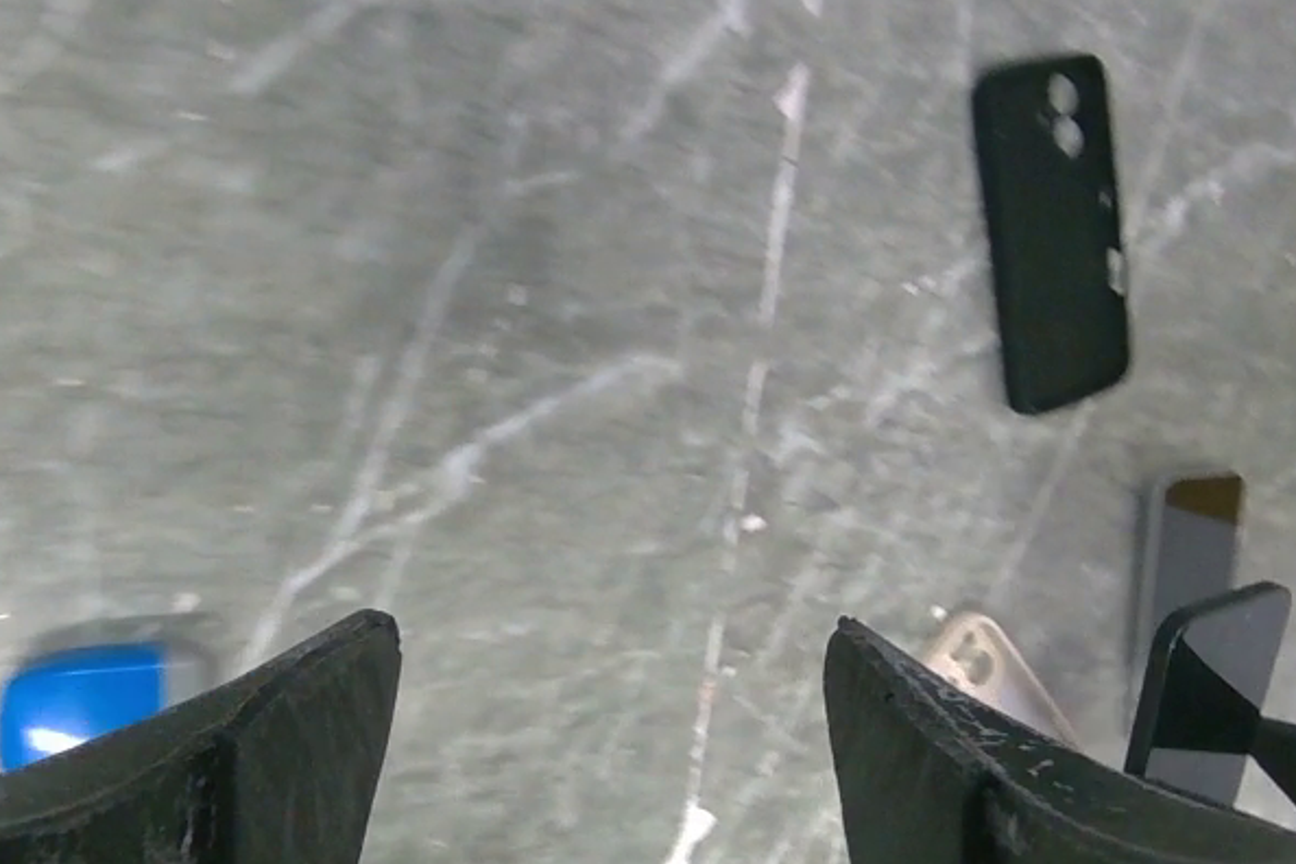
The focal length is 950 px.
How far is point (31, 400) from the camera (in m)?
0.26
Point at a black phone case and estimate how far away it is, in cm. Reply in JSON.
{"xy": [1050, 177], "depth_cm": 41.8}
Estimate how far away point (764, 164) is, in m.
0.36
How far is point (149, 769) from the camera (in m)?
0.08
